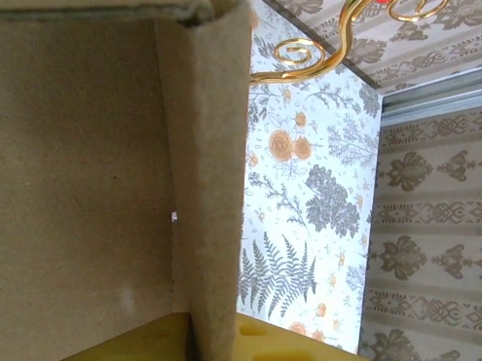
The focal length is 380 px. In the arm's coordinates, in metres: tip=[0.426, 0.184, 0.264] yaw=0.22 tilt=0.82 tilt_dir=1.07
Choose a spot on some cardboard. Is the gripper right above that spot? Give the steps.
Cardboard: at (66, 111)
Going straight down, the gripper lands at: (126, 306)
Offset right in the image: about -0.029 m
Offset up in the image: about 0.058 m
Image right, in the arm's axes = (cos(yaw), sin(yaw)) = (cos(0.22), sin(0.22)) = (0.976, 0.218)
Image up, in the arm's axes = (-sin(yaw), cos(yaw)) = (-0.218, 0.976)
Move = offset right * image right + offset up * image up = -0.029 * (0.976, 0.218) + 0.058 * (-0.218, 0.976) = (-0.041, 0.050) m
New position = tip + move = (0.426, 0.184) + (-0.041, 0.050) = (0.385, 0.234) m
Length of the move = sqrt((-0.041)^2 + 0.050^2) = 0.065 m
Lined up (within 0.02 m)? 0.065 >= 0.02, so no
